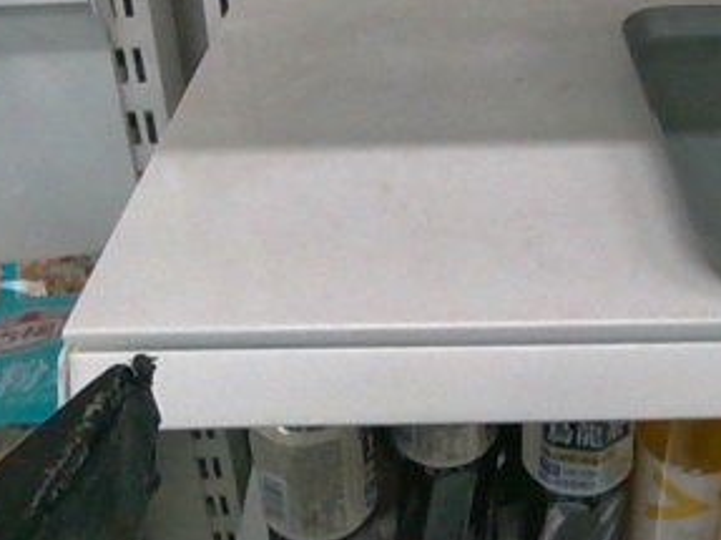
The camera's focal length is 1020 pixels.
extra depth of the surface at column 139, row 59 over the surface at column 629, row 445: 153 millimetres
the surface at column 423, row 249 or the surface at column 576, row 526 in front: the surface at column 423, row 249
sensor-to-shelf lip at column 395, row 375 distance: 371 millimetres
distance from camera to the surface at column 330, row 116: 517 millimetres
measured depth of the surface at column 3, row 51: 703 millimetres
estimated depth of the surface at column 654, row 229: 413 millimetres
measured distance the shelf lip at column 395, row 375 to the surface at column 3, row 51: 458 millimetres
